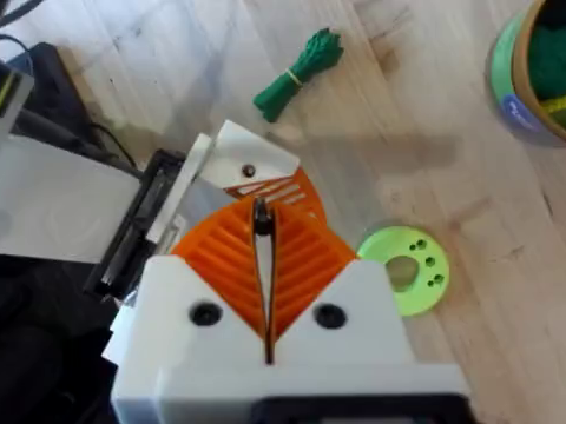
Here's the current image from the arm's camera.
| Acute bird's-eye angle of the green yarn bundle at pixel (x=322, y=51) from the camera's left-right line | 44 deg |
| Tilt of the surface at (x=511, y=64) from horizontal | 87 deg |
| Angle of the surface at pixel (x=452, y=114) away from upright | 90 deg |
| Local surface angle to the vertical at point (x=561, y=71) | 68 deg |
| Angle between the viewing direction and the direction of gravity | 10 deg |
